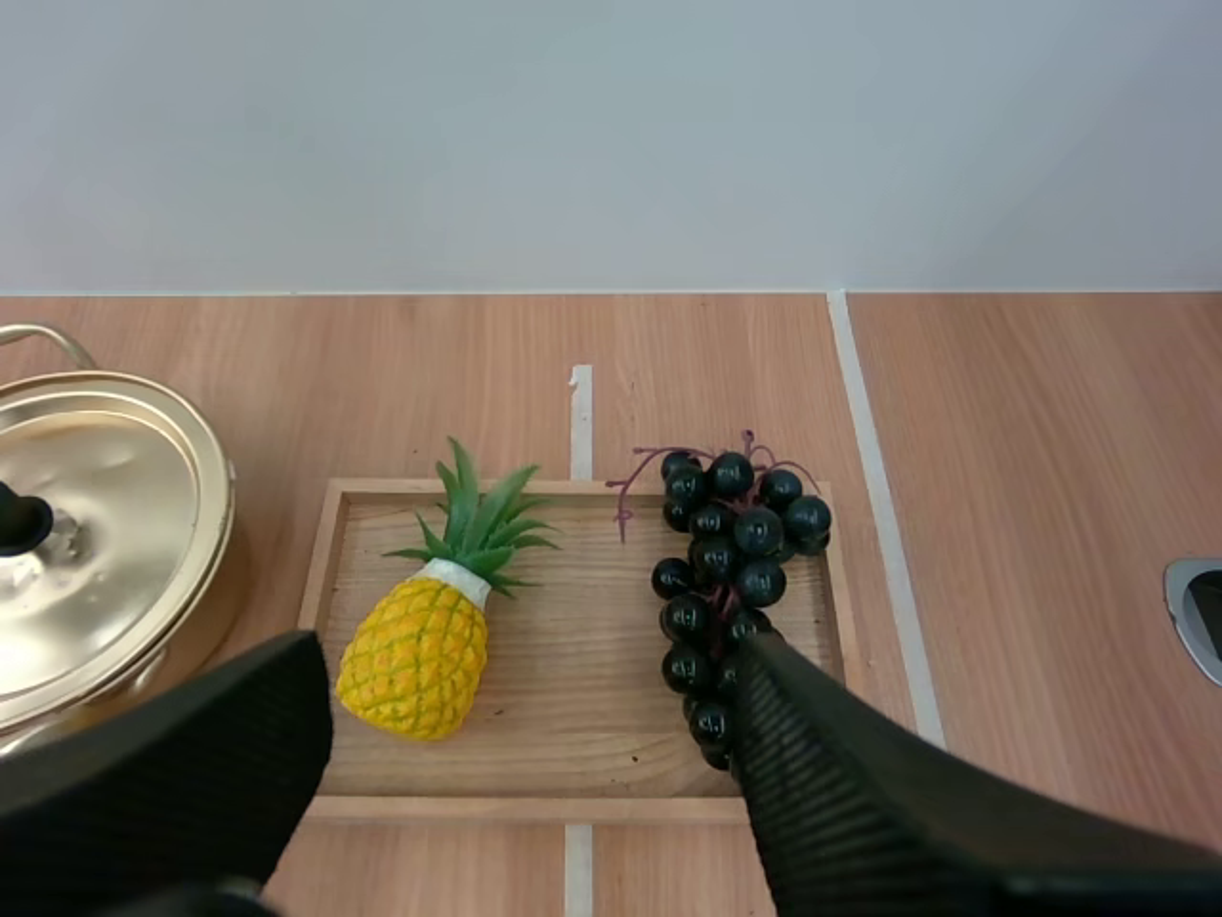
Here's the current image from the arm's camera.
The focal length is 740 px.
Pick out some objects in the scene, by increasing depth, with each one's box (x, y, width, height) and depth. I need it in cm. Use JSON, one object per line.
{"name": "yellow toy pineapple", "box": [336, 439, 218, 300], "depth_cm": 29.4}
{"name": "black grape bunch", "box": [607, 430, 225, 342], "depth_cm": 32.1}
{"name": "gold metal pot", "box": [0, 325, 241, 430], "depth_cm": 32.2}
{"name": "wooden tray", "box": [300, 480, 561, 343], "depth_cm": 34.0}

